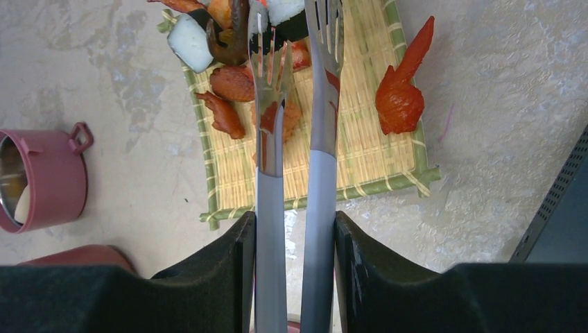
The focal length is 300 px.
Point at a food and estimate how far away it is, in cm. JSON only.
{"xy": [227, 121], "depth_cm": 28.2}
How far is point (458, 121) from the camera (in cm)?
21.6
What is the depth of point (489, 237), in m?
0.21
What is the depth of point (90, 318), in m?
0.03
